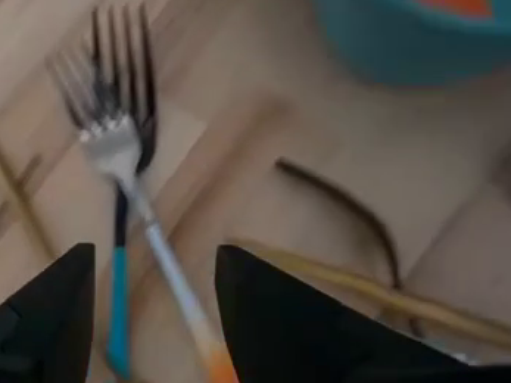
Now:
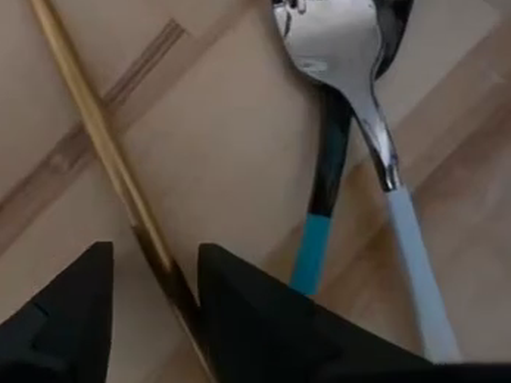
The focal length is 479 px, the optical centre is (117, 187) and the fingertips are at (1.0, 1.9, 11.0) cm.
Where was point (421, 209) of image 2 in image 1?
[176, 243]
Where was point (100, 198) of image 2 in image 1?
[18, 244]
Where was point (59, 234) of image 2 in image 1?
out of view
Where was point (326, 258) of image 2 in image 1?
[127, 274]
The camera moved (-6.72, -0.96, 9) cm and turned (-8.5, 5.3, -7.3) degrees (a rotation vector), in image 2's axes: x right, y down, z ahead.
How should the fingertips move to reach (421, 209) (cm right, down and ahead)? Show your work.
In image 1: (176, 243)
Lens distortion: small
Without the rotation = (176, 243) rotated by (8.5, -5.3, 7.3) degrees = (128, 176)
Parallax in x = 128 − 421 = -293 px
Pixels from centre = 128 − 117 = 11 px
Depth = (focal length × move right − pixels from centre × move ahead) / parallax = (479 × (-6.72) − 11 × 9) / (-293) = (-3218.88 − 99) / (-293) = -3317.88 / (-293) = 11.3 cm
Right of the camera = (x − centre x) × depth / focal length = (421 − 117) × 11.3 / 479 = 7.2 cm
Down from the camera = (y − centre y) × depth / focal length = (209 − 187) × 11.3 / 479 = 0.5 cm
From the fingertips = (right, down, depth) − fingertips = (7.2, 0.5, 11.3) − (1.0, 1.9, 11.0) = (6.2, -1.4, 0.3) cm
Between the fingers? no
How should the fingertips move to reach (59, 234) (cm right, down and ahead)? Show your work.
In image 1: out of view, so can't triangulate
Depth by eye ≈ 11.3 cm
Right of the camera = (x − centre x) × depth / focal length = (59 − 117) × 11.3 / 479 = -1.4 cm
Down from the camera = (y − centre y) × depth / focal length = (234 − 187) × 11.3 / 479 = 1.1 cm
From the fingertips = (right, down, depth) − fingertips = (-1.4, 1.1, 11.3) − (1.0, 1.9, 11.0) = (-2.4, -0.8, 0.3) cm
Between the fingers? maybe
